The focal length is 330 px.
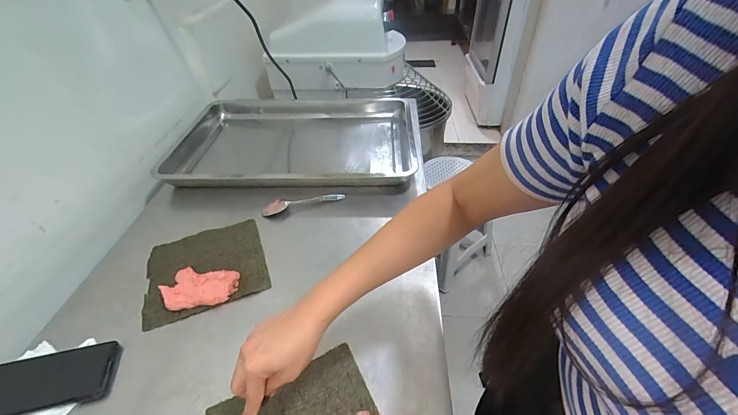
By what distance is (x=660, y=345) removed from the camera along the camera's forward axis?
0.15 meters

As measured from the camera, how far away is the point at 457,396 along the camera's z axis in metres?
1.13

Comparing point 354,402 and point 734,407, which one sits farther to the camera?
point 354,402

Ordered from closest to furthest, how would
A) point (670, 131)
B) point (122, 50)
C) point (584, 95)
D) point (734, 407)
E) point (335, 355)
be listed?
1. point (734, 407)
2. point (670, 131)
3. point (584, 95)
4. point (335, 355)
5. point (122, 50)

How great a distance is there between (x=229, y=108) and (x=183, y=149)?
187mm

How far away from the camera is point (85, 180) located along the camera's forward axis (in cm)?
62.0

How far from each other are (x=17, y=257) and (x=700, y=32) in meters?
0.82

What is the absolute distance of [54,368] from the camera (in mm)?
447

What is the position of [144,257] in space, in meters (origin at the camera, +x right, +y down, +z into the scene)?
(-0.419, 0.093, 0.620)

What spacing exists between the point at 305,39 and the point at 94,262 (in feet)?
3.06

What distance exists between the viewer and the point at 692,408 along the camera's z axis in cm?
13.8

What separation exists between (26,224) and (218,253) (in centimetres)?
29.4

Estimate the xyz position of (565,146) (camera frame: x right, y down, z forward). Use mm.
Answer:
(142, -44, 241)

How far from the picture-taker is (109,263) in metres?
0.62

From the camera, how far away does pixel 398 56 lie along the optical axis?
1206 mm

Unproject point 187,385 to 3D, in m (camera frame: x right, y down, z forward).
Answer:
(-0.242, 0.236, 0.443)

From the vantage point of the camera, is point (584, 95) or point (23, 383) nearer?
point (584, 95)

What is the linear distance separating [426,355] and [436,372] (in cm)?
2.5

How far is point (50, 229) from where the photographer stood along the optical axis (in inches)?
22.16

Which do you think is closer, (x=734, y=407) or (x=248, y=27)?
(x=734, y=407)

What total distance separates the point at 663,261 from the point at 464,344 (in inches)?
48.49

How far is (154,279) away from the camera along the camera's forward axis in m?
0.57

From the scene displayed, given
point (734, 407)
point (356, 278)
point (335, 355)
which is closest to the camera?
point (734, 407)
